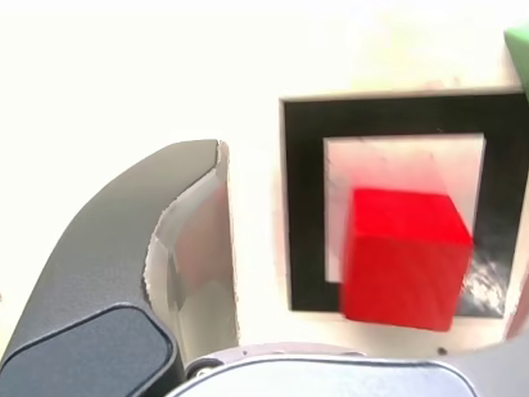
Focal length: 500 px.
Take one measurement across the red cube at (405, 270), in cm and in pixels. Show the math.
Physical size: about 5.5 cm
Endpoints: (399, 325), (414, 190)
Size in the image = sqrt((414 - 399)^2 + (325 - 190)^2) = 136 px
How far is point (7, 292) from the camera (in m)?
0.276
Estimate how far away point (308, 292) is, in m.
0.240
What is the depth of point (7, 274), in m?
0.270
